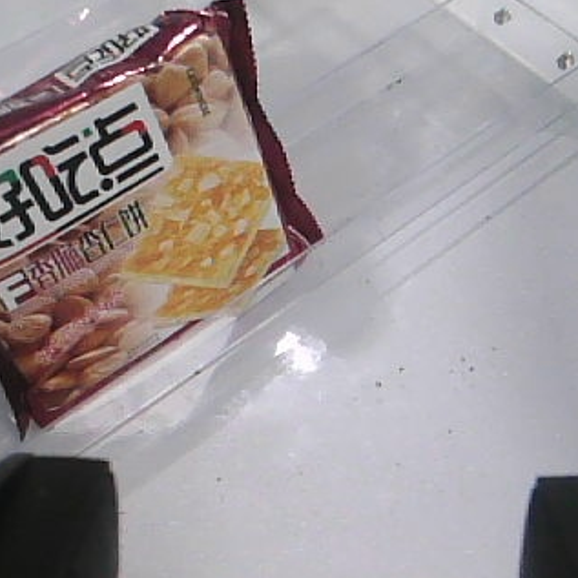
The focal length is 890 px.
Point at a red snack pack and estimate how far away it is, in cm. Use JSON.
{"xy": [110, 206], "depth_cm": 31.8}
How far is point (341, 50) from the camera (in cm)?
48.9
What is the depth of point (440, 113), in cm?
46.3
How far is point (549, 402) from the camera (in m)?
0.375
